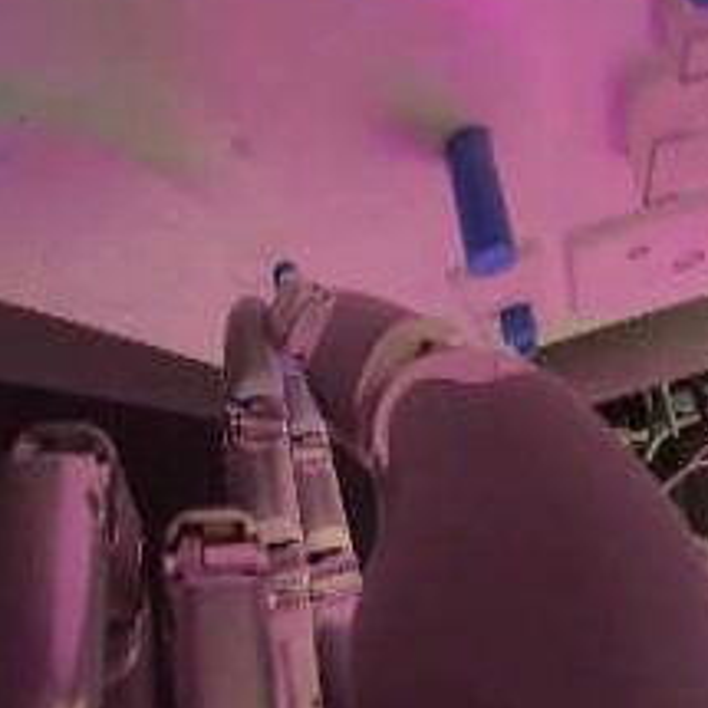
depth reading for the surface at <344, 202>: 17.9 centimetres
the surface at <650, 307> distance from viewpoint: 31.6 centimetres
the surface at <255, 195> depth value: 16.7 centimetres
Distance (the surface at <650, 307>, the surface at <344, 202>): 28.1 centimetres
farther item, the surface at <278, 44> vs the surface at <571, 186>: The surface at <571, 186>
